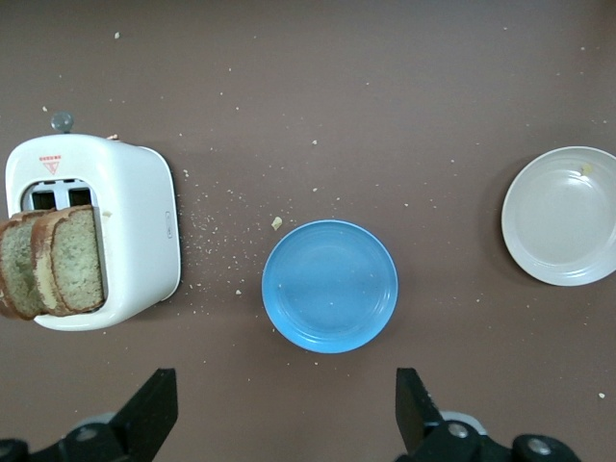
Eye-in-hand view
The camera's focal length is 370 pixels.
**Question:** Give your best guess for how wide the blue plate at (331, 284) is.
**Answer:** About 20 cm

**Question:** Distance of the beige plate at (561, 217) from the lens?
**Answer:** About 53 cm

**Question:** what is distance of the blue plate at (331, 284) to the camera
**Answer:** About 56 cm

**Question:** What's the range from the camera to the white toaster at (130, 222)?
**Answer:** About 42 cm

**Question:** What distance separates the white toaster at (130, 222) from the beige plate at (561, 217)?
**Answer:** About 58 cm

